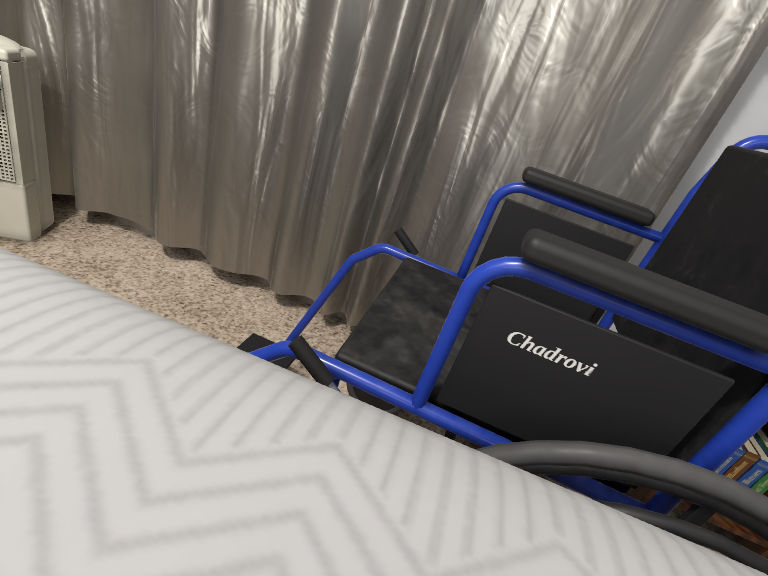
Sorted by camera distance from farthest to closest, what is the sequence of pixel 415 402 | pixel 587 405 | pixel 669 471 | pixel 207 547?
pixel 415 402, pixel 587 405, pixel 669 471, pixel 207 547

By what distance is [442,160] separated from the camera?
3.682 ft

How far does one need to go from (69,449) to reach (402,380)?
0.400 m

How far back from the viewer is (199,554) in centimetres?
20.0

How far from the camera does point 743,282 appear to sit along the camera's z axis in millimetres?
520

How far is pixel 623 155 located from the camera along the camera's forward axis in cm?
99.5

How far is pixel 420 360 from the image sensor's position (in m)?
0.624

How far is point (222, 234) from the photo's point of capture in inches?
54.09

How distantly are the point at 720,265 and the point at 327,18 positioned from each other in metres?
0.978

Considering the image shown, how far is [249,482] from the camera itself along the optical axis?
237mm

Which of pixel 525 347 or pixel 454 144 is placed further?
pixel 454 144

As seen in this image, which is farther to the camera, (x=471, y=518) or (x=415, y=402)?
(x=415, y=402)

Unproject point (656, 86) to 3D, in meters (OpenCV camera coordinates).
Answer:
(0.597, -0.441, 0.922)

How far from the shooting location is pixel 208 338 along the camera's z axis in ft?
1.163

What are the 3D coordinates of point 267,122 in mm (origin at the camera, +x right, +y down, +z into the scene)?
(-335, -476, 1212)

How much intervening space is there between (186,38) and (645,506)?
57.07 inches

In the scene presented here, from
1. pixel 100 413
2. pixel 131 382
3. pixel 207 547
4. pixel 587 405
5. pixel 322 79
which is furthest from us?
pixel 322 79

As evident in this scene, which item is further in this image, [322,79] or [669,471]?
[322,79]

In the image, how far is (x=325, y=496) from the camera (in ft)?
0.793

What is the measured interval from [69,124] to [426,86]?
4.134 feet

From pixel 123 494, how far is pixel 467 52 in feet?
3.601

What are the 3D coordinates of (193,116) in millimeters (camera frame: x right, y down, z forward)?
(-578, -520, 1276)

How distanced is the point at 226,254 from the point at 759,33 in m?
1.443
